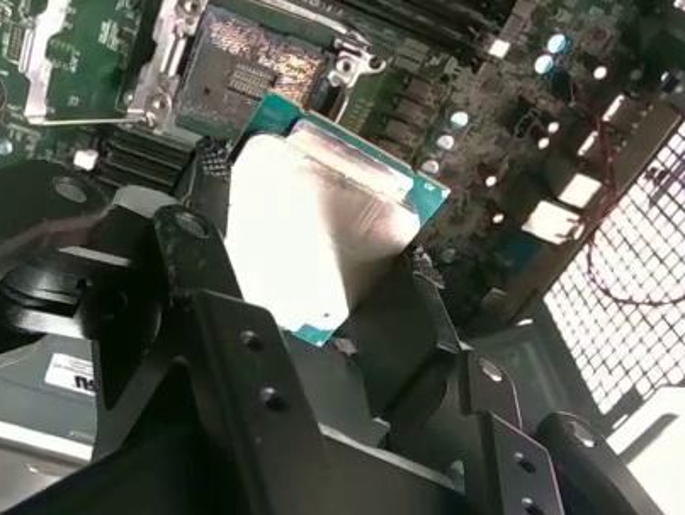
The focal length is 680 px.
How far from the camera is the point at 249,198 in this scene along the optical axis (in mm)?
139

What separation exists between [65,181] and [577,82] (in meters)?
0.264

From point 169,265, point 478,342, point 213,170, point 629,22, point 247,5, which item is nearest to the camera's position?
point 169,265

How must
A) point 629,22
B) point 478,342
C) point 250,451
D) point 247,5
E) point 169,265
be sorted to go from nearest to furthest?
point 250,451
point 169,265
point 247,5
point 629,22
point 478,342

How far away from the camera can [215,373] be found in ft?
0.251

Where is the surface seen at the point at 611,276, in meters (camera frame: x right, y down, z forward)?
(0.112, 0.008, 0.299)

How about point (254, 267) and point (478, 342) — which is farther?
point (478, 342)

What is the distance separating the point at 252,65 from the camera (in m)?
0.292

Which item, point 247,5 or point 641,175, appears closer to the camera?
point 247,5

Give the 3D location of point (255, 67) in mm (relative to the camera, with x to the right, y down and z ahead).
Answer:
(-38, -83, 293)

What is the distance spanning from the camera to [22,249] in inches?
3.33

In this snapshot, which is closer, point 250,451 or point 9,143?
point 250,451

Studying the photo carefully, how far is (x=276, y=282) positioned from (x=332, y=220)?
0.018m

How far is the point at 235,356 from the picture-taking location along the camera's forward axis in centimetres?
7.9

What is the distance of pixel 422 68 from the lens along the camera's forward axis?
30.4 cm

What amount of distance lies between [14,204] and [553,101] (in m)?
0.274

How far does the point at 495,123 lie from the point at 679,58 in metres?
0.075

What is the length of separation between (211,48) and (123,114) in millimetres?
53

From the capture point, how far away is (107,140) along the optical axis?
304 mm

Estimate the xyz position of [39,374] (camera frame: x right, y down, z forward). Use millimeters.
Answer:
(-112, 43, 238)

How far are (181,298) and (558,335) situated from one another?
0.850 feet

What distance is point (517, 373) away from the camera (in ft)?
1.012

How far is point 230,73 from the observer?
293 millimetres
